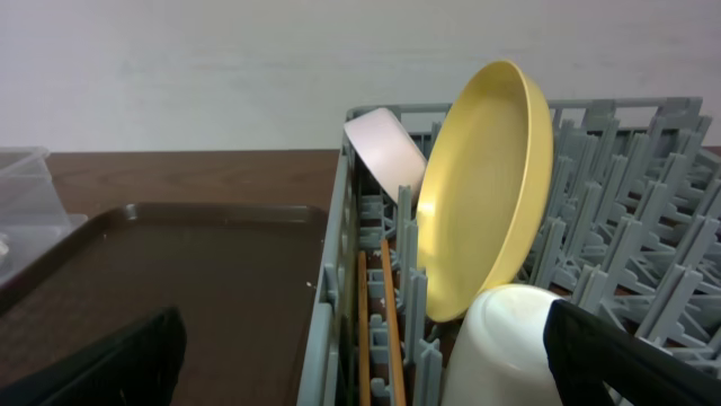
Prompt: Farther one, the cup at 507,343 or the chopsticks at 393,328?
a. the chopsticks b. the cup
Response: a

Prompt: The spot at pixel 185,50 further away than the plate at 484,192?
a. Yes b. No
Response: a

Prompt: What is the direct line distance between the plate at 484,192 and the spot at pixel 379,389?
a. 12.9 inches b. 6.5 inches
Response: b

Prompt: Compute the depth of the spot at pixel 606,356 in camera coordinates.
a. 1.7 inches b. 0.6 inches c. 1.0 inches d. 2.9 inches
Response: d

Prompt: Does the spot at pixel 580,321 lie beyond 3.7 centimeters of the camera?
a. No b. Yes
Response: b

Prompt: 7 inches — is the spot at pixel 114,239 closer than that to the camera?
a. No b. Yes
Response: a

